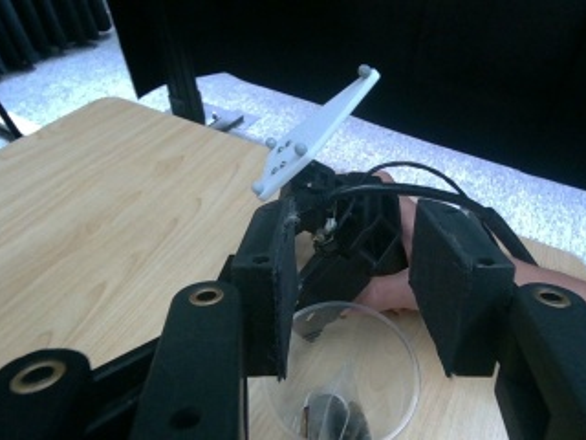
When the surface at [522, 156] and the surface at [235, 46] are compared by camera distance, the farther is the surface at [235, 46].
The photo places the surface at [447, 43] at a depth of 98.6 cm.
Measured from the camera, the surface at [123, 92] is 186.2 cm away.
